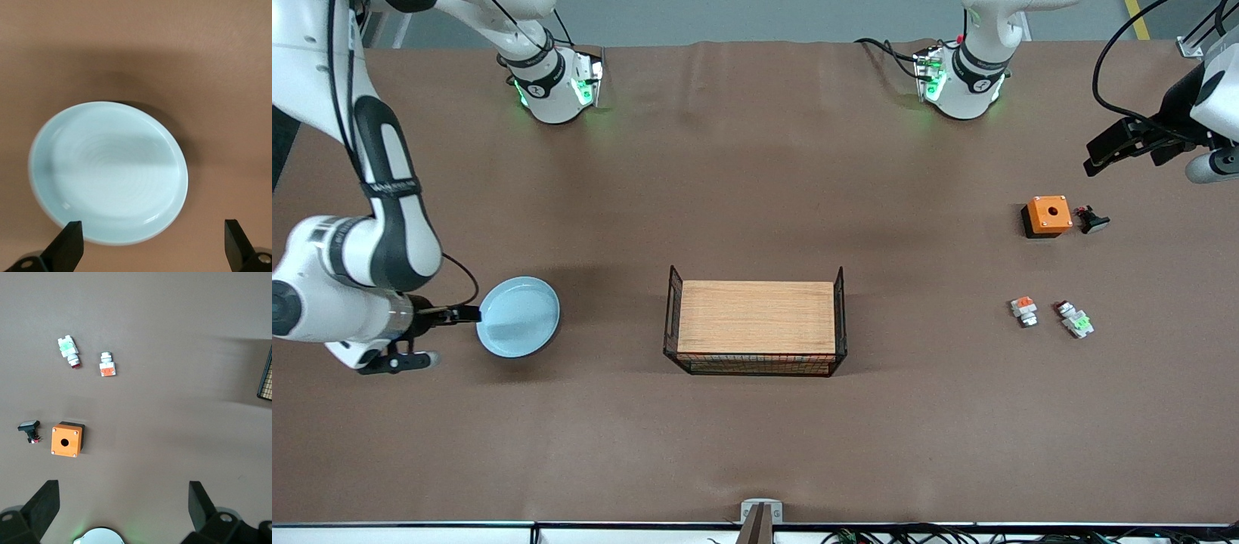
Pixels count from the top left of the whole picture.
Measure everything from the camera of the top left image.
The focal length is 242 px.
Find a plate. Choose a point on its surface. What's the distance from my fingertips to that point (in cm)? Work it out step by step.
Where the fingertips would meet: at (153, 224), depth ≈ 16.4 cm
Plate: at (108, 172), depth ≈ 28.8 cm
Ahead = object depth - fingertip depth = 28.8 - 16.4 = 12.4 cm
Right of the fingertips ≈ -6.3 cm
Down from the fingertips ≈ -1.7 cm
Straight-line distance = sqrt(ahead^2 + right^2 + down^2) = sqrt(12.4^2 + (-6.3)^2 + (-1.7)^2) = 14.0 cm
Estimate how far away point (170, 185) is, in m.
0.286
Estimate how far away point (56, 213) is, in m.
0.300
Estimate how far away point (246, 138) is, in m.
0.268
